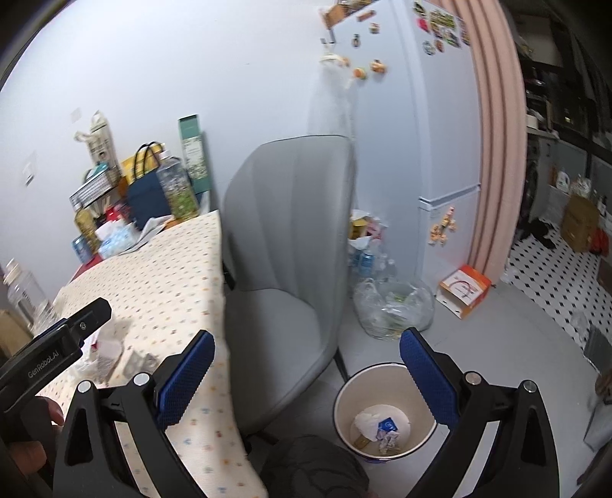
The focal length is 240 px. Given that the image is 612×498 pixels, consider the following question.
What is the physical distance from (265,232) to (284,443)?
0.567 meters

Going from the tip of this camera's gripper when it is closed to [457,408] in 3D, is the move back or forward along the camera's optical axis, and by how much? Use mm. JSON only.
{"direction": "back", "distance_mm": 76}

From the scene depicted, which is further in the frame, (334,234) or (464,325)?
(464,325)

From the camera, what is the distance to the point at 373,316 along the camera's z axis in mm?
981

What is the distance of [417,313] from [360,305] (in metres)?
0.254

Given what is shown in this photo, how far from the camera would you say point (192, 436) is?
0.525 feet

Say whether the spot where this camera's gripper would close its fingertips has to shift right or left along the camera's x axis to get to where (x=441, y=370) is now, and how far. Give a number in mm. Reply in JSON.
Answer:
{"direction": "right", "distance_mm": 49}

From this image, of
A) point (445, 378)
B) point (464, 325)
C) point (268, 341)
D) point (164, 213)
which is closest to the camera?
point (445, 378)

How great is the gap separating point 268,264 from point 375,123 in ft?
2.426

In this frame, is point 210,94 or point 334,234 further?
point 210,94

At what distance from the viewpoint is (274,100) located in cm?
90.7

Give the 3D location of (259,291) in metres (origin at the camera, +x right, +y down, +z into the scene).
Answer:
(-0.157, 0.097, 0.788)

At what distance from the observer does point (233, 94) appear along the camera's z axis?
828mm

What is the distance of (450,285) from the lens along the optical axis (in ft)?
3.438

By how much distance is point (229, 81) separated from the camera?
0.791 m

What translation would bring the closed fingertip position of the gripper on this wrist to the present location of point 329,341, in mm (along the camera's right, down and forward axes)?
(57, 154, 422)

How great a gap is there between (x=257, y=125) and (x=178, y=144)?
0.381m

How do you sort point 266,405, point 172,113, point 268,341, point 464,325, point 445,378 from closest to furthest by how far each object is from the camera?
point 445,378 < point 266,405 < point 268,341 < point 172,113 < point 464,325

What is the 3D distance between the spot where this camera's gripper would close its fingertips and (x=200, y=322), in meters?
0.223

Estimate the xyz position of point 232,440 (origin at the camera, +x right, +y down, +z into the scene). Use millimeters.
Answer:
(-77, 186, 186)

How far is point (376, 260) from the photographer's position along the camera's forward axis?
107.1 cm

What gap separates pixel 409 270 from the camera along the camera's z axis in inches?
42.17

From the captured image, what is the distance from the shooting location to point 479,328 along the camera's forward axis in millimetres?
904

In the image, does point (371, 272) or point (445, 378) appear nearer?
point (445, 378)

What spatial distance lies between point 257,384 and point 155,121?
112.0cm

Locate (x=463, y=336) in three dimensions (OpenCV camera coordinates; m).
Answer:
(0.758, 0.354, 0.906)

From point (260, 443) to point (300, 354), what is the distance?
0.513 m
